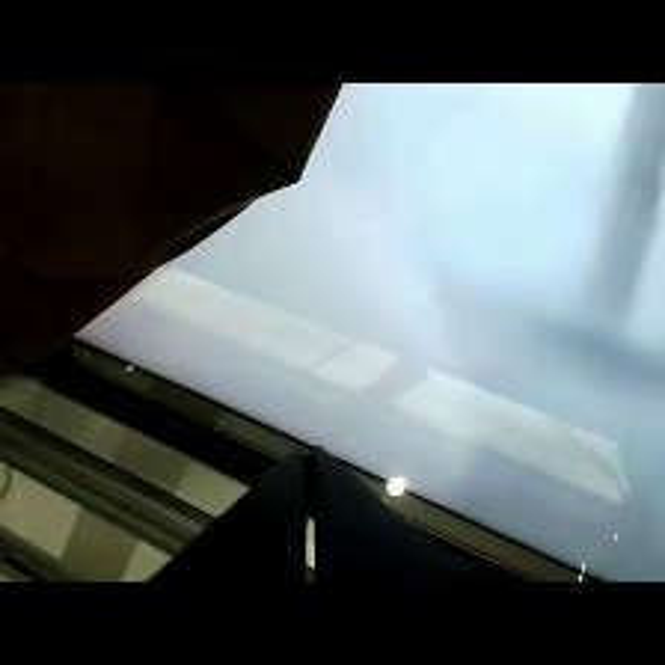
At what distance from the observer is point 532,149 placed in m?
0.238

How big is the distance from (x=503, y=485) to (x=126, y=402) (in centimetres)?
18.8

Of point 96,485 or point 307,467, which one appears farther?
point 96,485

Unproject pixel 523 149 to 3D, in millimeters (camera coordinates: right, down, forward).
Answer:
(82, -77, 239)

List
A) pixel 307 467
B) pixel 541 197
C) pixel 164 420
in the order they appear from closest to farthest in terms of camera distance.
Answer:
pixel 307 467, pixel 541 197, pixel 164 420

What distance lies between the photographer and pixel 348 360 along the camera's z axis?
0.966 ft

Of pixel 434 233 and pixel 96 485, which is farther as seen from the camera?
pixel 96 485

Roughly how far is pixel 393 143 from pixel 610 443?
14.1 centimetres

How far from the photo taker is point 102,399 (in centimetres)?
35.5

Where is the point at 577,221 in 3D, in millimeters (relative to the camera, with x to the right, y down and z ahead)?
(102, -52, 240)

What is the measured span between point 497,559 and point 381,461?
64 mm

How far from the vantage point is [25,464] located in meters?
0.379

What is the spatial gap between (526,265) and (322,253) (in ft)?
0.269

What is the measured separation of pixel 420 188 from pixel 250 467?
5.99 inches

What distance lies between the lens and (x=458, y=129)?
0.246 meters

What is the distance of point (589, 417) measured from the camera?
10.22 inches

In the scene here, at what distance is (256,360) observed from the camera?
1.030 feet

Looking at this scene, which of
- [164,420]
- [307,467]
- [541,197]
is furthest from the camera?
[164,420]

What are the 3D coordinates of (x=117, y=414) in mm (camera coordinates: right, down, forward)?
(-89, 23, 353)

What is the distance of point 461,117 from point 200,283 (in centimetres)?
13.4

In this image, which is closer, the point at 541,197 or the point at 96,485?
the point at 541,197

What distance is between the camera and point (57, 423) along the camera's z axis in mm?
367

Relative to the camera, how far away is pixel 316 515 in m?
0.145
